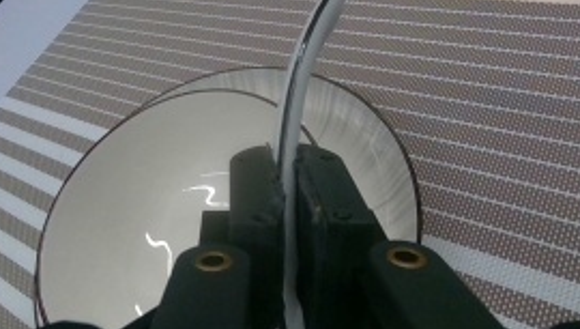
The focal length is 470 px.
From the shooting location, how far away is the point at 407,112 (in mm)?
254

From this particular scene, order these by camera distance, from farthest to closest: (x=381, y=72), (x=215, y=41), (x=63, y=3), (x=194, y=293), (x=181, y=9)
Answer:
(x=63, y=3) → (x=181, y=9) → (x=215, y=41) → (x=381, y=72) → (x=194, y=293)

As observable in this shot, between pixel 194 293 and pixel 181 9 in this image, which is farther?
pixel 181 9

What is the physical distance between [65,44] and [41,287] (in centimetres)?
28.4

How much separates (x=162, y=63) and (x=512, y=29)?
223 mm

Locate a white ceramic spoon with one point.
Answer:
(308, 54)

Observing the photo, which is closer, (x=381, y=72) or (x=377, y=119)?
(x=377, y=119)

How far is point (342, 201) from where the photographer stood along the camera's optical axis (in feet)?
0.287

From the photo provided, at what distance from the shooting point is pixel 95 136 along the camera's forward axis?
0.307 metres

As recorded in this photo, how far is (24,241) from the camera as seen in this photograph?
0.272 meters

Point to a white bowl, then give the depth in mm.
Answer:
(138, 216), 209 mm

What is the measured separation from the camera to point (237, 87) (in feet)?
0.848

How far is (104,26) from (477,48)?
11.32 inches

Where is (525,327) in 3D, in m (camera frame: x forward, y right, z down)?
(0.188, 0.088, 0.061)

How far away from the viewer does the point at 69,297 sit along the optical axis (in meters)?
0.169

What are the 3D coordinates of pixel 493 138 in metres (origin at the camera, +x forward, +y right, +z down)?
(0.233, 0.096, -0.013)

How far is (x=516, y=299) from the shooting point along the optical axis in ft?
0.634

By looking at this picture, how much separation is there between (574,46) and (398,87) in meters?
0.087

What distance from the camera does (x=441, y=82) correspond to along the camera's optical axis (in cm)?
25.8
